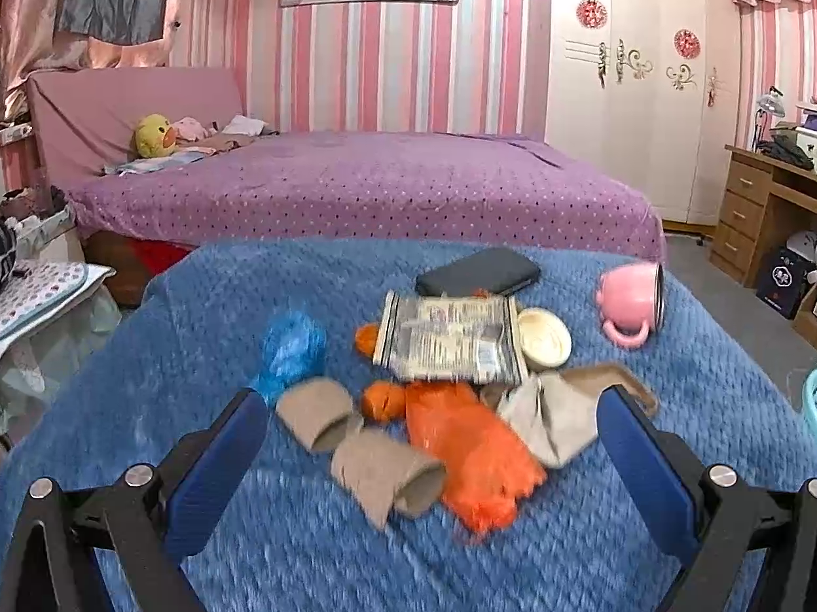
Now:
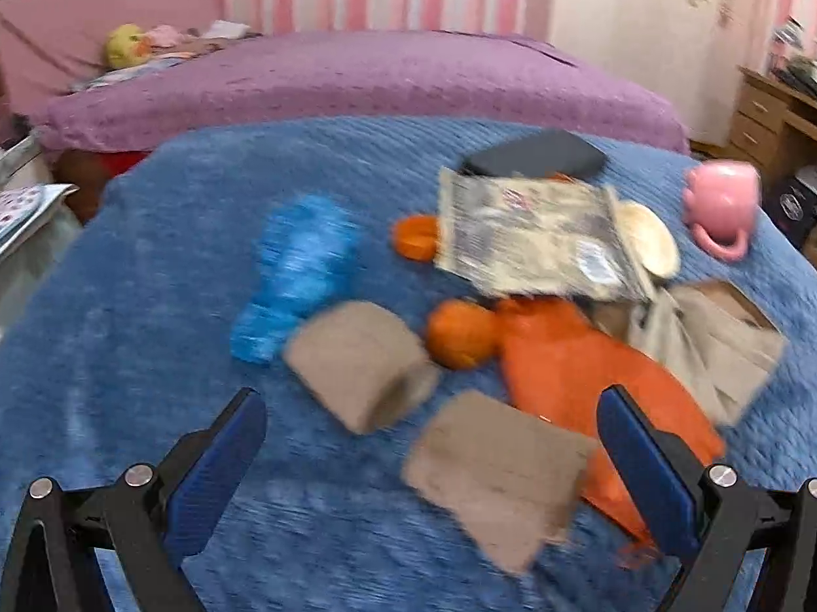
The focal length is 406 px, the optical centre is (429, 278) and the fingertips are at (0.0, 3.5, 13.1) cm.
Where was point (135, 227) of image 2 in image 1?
[174, 317]
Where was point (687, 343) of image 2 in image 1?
[536, 411]
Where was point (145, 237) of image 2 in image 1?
[182, 324]
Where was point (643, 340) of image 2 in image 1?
[505, 409]
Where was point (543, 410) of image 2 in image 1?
[426, 448]
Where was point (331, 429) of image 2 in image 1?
[296, 447]
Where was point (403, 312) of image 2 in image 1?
[352, 386]
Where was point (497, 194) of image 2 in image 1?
[423, 310]
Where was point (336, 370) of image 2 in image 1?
[302, 416]
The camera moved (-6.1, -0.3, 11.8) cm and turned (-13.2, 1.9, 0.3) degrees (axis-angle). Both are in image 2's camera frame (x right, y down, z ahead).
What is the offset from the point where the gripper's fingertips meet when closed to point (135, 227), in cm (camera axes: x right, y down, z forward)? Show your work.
In image 1: (174, 317)
Lens distortion: too large to triangulate
Depth ≈ 25.2 cm
Right of the camera ≈ -22.8 cm
Down from the camera ≈ -4.0 cm
From the fingertips = (right, down, depth) − fingertips = (-22.8, -4.0, 25.2) − (0.0, 3.5, 13.1) = (-22.8, -7.5, 12.1) cm
Between the fingers? no
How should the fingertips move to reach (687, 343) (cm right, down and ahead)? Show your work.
In image 1: (536, 411)
Lens distortion: too large to triangulate
Depth ≈ 17.1 cm
Right of the camera ≈ 12.9 cm
Down from the camera ≈ 3.2 cm
From the fingertips = (right, down, depth) − fingertips = (12.9, 3.2, 17.1) − (0.0, 3.5, 13.1) = (12.9, -0.3, 4.0) cm
Between the fingers? no
